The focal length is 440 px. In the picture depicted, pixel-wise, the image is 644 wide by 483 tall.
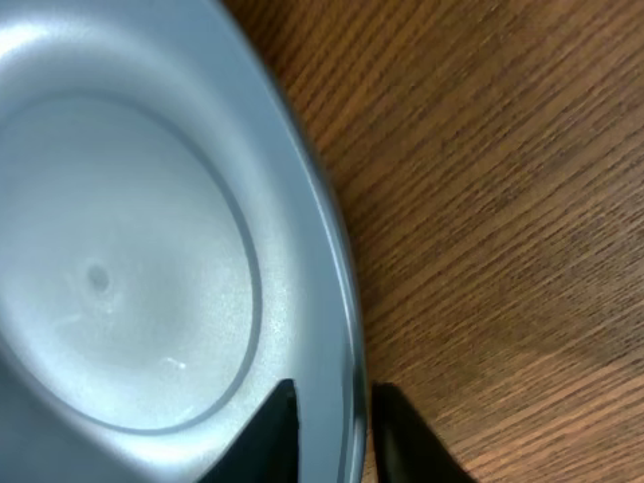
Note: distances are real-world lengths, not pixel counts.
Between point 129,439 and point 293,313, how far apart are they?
0.277 feet

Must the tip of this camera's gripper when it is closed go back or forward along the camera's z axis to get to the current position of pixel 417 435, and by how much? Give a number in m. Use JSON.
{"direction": "back", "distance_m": 0.029}

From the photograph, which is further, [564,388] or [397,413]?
[564,388]

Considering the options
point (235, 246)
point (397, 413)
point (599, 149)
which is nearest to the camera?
point (397, 413)

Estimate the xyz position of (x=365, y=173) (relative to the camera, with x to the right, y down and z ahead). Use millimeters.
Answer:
(11, -18, 113)

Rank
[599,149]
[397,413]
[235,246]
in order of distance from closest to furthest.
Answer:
[397,413] → [599,149] → [235,246]

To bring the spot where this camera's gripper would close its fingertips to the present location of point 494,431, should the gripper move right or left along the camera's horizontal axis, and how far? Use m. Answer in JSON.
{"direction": "right", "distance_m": 0.042}

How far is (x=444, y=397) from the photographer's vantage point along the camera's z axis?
0.389 feet

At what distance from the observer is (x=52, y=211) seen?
0.459ft

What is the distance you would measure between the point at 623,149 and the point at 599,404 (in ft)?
0.207

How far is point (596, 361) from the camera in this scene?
0.340ft

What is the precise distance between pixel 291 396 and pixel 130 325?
0.262ft

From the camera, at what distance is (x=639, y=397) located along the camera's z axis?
4.02 inches

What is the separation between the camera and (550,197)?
0.326 ft

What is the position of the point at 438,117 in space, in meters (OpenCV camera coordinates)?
(0.028, -0.030, 0.104)

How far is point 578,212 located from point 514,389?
4.9 centimetres

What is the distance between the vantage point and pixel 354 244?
11.8cm

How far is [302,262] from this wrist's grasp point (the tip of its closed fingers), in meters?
0.037

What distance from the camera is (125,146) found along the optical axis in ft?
0.411

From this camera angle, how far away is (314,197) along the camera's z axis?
10.9 centimetres

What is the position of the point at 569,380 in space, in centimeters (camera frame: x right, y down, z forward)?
(6.3, 3.5, 10.7)

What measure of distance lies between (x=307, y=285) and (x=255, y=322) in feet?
0.070

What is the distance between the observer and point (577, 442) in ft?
0.359

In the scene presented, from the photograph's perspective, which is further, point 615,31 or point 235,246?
point 235,246

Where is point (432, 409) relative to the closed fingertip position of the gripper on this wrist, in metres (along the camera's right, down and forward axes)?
(0.026, 0.013, 0.026)

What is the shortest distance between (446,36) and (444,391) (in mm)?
91

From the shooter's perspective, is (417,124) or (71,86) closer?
(417,124)
